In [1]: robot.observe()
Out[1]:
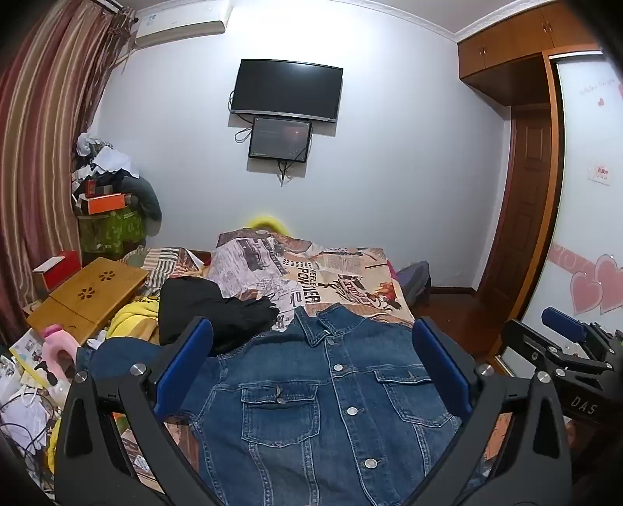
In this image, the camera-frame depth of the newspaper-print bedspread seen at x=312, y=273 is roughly 0.91 metres.
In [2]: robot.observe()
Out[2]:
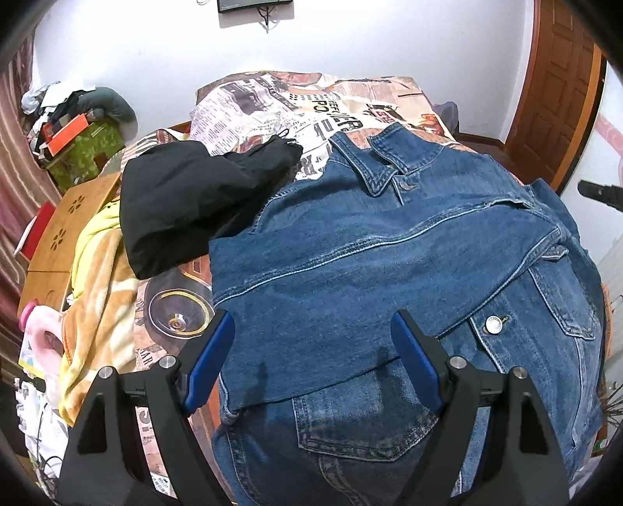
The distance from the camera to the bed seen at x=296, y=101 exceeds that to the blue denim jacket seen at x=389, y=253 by 0.36 metres.
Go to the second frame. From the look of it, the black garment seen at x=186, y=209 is 0.25 metres from the camera.
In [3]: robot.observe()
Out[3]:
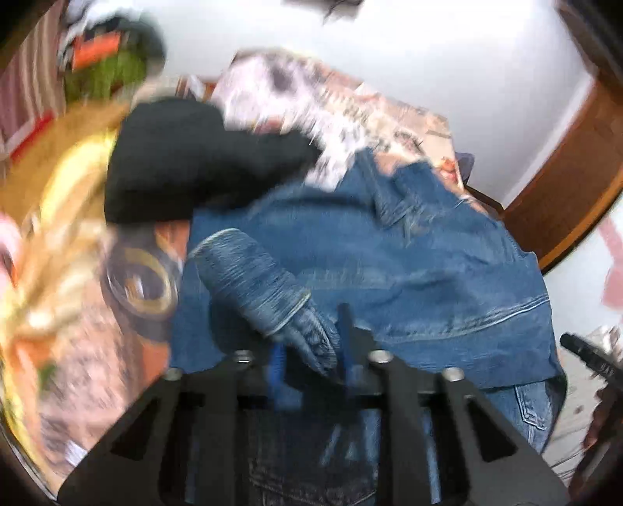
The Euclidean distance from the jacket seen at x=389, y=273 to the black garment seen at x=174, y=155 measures 0.24 metres.
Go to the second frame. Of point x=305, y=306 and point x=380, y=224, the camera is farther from point x=380, y=224.
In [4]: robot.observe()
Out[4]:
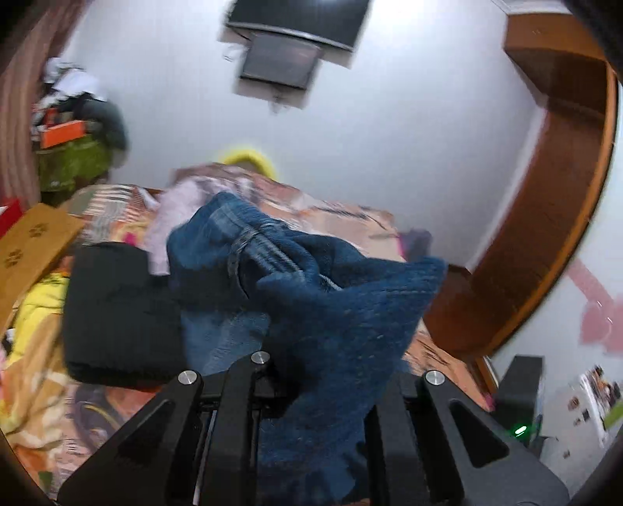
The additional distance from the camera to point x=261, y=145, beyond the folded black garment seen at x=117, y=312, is 1.02 metres.
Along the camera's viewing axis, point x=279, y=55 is 0.91 metres out.
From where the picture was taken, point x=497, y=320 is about 1.46 metres away.
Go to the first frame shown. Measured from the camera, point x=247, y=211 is 1.66 metres away.
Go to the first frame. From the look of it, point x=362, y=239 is 1.81 metres from the camera.
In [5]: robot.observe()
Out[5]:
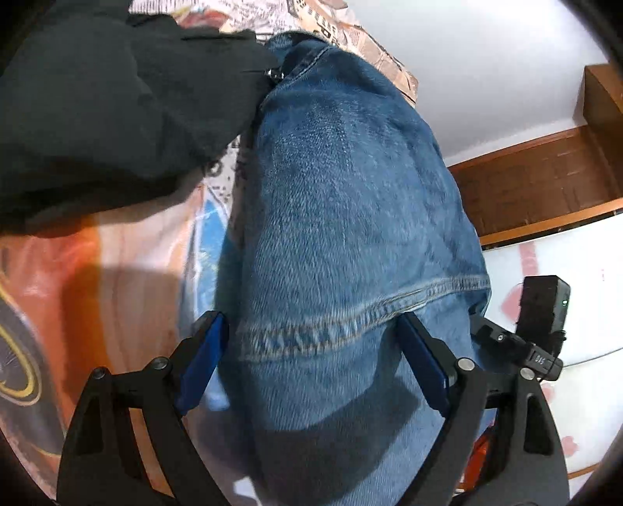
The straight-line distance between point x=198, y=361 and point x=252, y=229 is 0.06 metres.
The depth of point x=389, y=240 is 0.11 metres.
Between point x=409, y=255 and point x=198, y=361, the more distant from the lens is point x=409, y=255.
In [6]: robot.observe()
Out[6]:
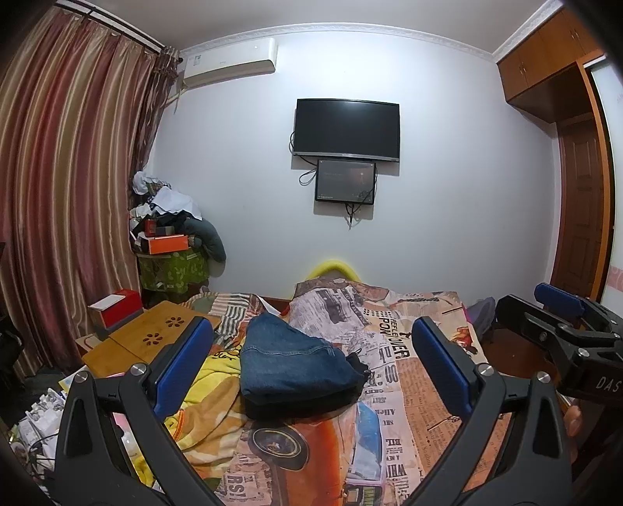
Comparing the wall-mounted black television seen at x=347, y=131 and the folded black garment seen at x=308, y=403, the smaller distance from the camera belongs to the folded black garment.
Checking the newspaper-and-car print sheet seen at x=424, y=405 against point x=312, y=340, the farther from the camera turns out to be point x=312, y=340.
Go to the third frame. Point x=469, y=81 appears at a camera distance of 0.97 metres.
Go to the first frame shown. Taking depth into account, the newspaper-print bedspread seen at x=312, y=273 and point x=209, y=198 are 1.11 metres apart.
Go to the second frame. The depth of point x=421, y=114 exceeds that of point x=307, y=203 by 0.32 metres.
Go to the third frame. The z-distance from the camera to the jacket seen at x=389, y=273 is 0.20 metres.
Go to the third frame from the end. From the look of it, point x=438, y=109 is 1.17 metres from the camera.
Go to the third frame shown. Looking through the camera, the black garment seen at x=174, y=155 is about 0.20 metres away.
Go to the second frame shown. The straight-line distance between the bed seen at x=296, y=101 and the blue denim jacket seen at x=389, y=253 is 0.55 metres.
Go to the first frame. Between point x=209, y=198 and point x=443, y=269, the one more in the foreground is point x=209, y=198.
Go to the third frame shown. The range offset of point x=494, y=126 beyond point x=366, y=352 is 1.11 metres.
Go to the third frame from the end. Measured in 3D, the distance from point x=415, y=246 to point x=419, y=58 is 1.21 metres.
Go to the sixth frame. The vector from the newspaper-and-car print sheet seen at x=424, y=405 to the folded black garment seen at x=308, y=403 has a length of 0.26 metres.
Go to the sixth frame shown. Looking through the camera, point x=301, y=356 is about 0.50 metres away.
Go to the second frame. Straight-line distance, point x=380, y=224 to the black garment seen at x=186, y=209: 0.22 metres.
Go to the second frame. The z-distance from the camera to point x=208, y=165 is 0.27 metres.
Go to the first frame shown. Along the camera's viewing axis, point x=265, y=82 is 1.29 metres out.
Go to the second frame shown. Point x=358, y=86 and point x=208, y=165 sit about 0.58 metres from each other.
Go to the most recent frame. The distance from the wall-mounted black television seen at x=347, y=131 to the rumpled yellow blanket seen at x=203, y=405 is 1.62 metres.
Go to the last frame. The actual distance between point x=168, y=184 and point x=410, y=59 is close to 2.25 metres.
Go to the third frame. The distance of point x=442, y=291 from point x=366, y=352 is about 0.14 metres.
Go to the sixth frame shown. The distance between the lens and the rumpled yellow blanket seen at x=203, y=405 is 0.40 metres.
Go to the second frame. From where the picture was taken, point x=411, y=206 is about 0.25 metres away.
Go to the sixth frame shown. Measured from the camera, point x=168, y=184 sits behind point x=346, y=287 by 0.76 metres.
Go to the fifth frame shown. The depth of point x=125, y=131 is 0.05 metres.
